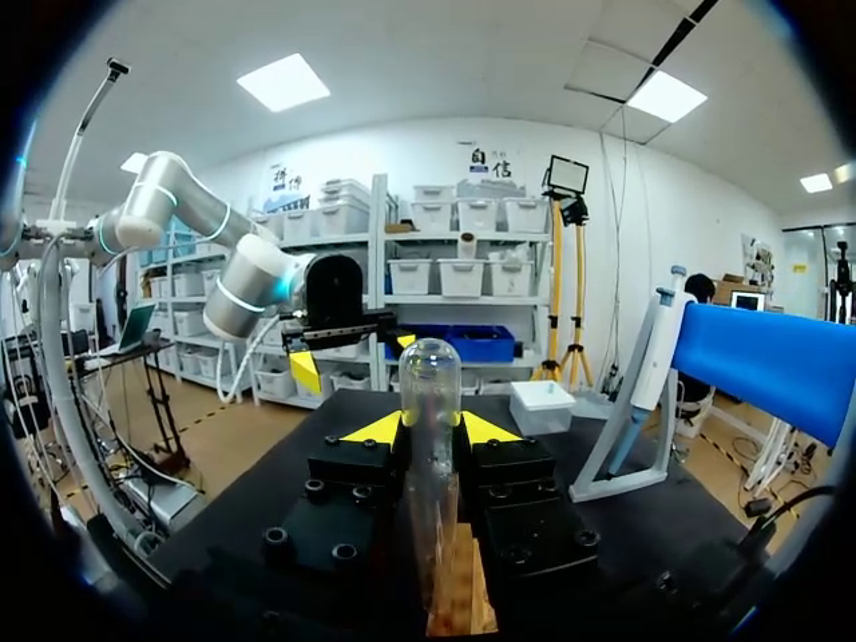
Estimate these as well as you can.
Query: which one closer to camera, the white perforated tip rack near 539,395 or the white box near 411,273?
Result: the white perforated tip rack
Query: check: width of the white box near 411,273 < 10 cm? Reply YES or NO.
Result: NO
